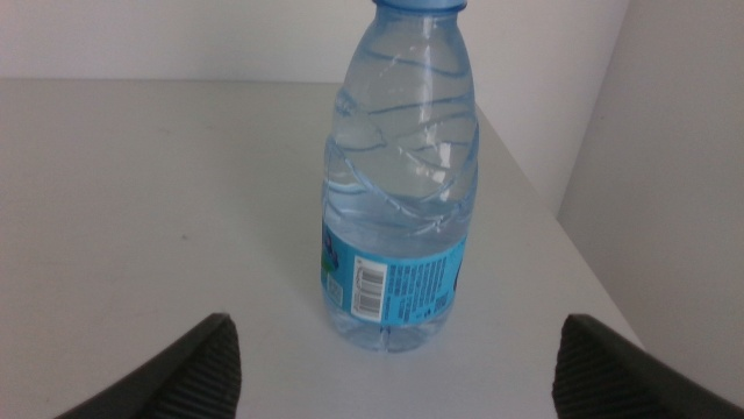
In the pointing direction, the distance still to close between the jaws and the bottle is 9.2 centimeters.
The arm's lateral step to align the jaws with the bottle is 0.9 centimeters right.
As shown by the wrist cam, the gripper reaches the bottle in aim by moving up.
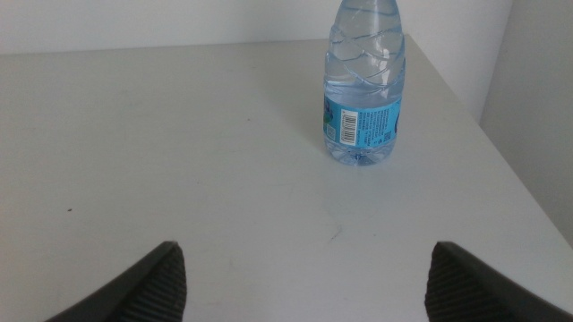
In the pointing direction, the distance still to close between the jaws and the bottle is 21.5 centimeters.
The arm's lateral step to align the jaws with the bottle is 5.2 centimeters right.
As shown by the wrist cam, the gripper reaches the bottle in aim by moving up.
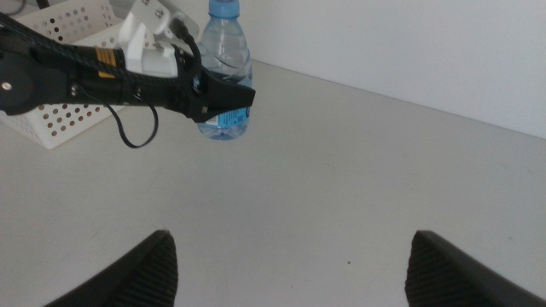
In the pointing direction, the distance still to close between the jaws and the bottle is 32.1 centimeters.
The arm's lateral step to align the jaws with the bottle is 6.1 centimeters left.
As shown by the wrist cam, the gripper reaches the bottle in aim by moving up.
